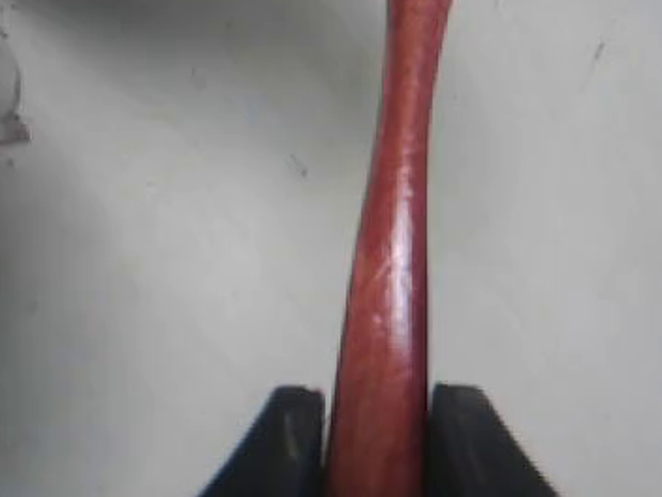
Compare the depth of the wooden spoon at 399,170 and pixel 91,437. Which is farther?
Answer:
Pixel 91,437.
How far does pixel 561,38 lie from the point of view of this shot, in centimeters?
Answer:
32.1 centimeters.
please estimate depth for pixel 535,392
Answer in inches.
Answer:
12.9 inches.
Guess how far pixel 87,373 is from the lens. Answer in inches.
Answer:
8.7 inches.
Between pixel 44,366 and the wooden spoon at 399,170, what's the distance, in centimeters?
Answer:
13.1 centimeters.
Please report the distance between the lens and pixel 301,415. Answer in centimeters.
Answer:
10.6 centimeters.
